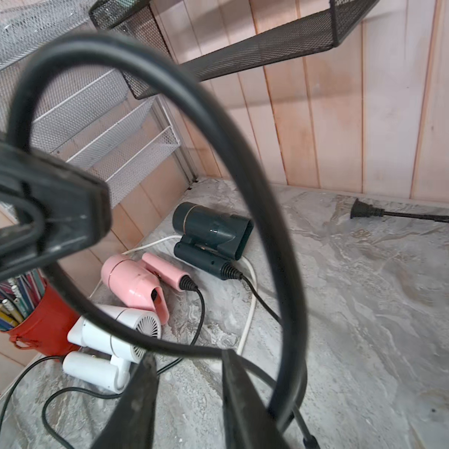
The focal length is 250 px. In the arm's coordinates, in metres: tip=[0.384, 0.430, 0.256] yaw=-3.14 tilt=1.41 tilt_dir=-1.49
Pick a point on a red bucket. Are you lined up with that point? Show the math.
Red bucket: at (39, 334)
Spot straight below the gripper: (192, 364)
Error right in the image: about -0.346 m
Error up in the image: about 0.177 m
Image right, in the arm's axes = (cos(yaw), sin(yaw)) = (cos(-3.14), sin(-3.14)) = (-1.000, -0.002)
Image up, in the arm's axes = (-sin(yaw), cos(yaw)) = (0.002, -1.000)
Move = error right * image right + error up * image up = -0.346 * (-1.000, -0.002) + 0.177 * (0.002, -1.000) = (0.346, -0.176) m
Goal = tip + move = (0.384, 0.430) + (0.346, -0.176) = (0.730, 0.254) m
Distance to move = sqrt(0.346^2 + (-0.176)^2) = 0.388 m
Lined up (within 0.02 m)? 0.388 >= 0.02, so no
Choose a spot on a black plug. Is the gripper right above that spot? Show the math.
Black plug: at (361, 209)
Spot straight below the gripper: (192, 364)
Error right in the image: about 0.177 m
Error up in the image: about 0.269 m
Image right, in the arm's axes = (cos(yaw), sin(yaw)) = (cos(-3.14), sin(-3.14)) = (-1.000, -0.002)
Image up, in the arm's axes = (-sin(yaw), cos(yaw)) = (0.002, -1.000)
Move = error right * image right + error up * image up = 0.177 * (-1.000, -0.002) + 0.269 * (0.002, -1.000) = (-0.176, -0.269) m
Goal = tip + move = (0.384, 0.430) + (-0.176, -0.269) = (0.208, 0.161) m
Distance to move = sqrt((-0.176)^2 + (-0.269)^2) = 0.321 m
Lined up (within 0.02 m)? 0.321 >= 0.02, so no
